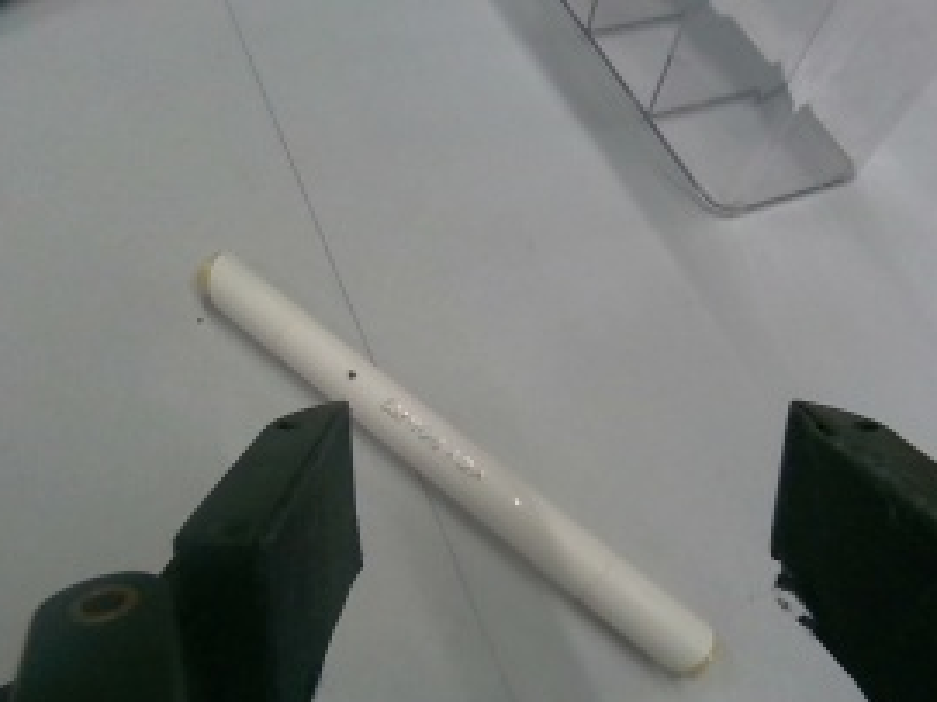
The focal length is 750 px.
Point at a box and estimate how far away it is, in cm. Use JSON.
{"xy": [734, 88], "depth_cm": 19.6}
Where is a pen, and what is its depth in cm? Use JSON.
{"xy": [461, 458], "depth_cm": 16.5}
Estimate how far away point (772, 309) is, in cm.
21.1
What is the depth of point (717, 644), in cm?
16.7
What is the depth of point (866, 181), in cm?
23.9
